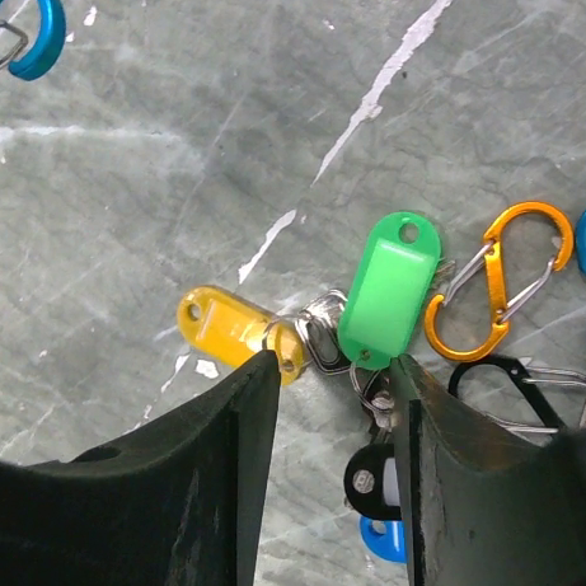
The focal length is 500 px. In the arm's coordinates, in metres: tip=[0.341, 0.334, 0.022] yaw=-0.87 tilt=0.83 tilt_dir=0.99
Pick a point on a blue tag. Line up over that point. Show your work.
Blue tag: pixel (381, 539)
Where the gripper would land: (347, 353)
Error right in the image ≈ 0.011 m
Error up in the image ≈ -0.062 m
Image right, in the arm's axes = (cos(yaw), sin(yaw)) = (cos(-0.87), sin(-0.87)) = (0.645, -0.764)
Image up, in the arm's axes = (-sin(yaw), cos(yaw)) = (0.764, 0.645)
Move = error right × image right + error up × image up = 0.011 × (0.645, -0.764) + (-0.062) × (0.764, 0.645) = (-0.040, -0.048) m
Goal = tip + move = (0.341, 0.334) + (-0.040, -0.048) = (0.301, 0.286) m
Length of the move = √((-0.040)² + (-0.048)²) = 0.062 m
Lined up to begin with (within 0.02 m)? 0.062 ≥ 0.02, so no
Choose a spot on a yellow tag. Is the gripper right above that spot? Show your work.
Yellow tag: pixel (226, 327)
Where the gripper would land: (347, 353)
Error right in the image ≈ -0.042 m
Error up in the image ≈ 0.006 m
Image right, in the arm's axes = (cos(yaw), sin(yaw)) = (cos(-0.87), sin(-0.87)) = (0.645, -0.764)
Image up, in the arm's axes = (-sin(yaw), cos(yaw)) = (0.764, 0.645)
Move = error right × image right + error up × image up = -0.042 × (0.645, -0.764) + 0.006 × (0.764, 0.645) = (-0.023, 0.036) m
Goal = tip + move = (0.341, 0.334) + (-0.023, 0.036) = (0.318, 0.370) m
Length of the move = √((-0.023)² + 0.036²) = 0.043 m
Lined up (within 0.02 m)? 0.043 ≥ 0.02, so no
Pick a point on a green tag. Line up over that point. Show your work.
Green tag: pixel (388, 291)
Where the gripper would land: (347, 353)
Error right in the image ≈ 0.013 m
Error up in the image ≈ 0.020 m
Image right, in the arm's axes = (cos(yaw), sin(yaw)) = (cos(-0.87), sin(-0.87)) = (0.645, -0.764)
Image up, in the arm's axes = (-sin(yaw), cos(yaw)) = (0.764, 0.645)
Move = error right × image right + error up × image up = 0.013 × (0.645, -0.764) + 0.020 × (0.764, 0.645) = (0.024, 0.003) m
Goal = tip + move = (0.341, 0.334) + (0.024, 0.003) = (0.365, 0.337) m
Length of the move = √(0.024² + 0.003²) = 0.024 m
Lined up to begin with (within 0.02 m)? 0.024 ≥ 0.02, so no
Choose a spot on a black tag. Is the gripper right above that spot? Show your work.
Black tag: pixel (369, 479)
Where the gripper would land: (347, 353)
Error right in the image ≈ 0.010 m
Error up in the image ≈ -0.036 m
Image right, in the arm's axes = (cos(yaw), sin(yaw)) = (cos(-0.87), sin(-0.87)) = (0.645, -0.764)
Image up, in the arm's axes = (-sin(yaw), cos(yaw)) = (0.764, 0.645)
Move = error right × image right + error up × image up = 0.010 × (0.645, -0.764) + (-0.036) × (0.764, 0.645) = (-0.021, -0.031) m
Goal = tip + move = (0.341, 0.334) + (-0.021, -0.031) = (0.320, 0.303) m
Length of the move = √((-0.021)² + (-0.031)²) = 0.037 m
Lined up (within 0.02 m)? 0.037 ≥ 0.02, so no
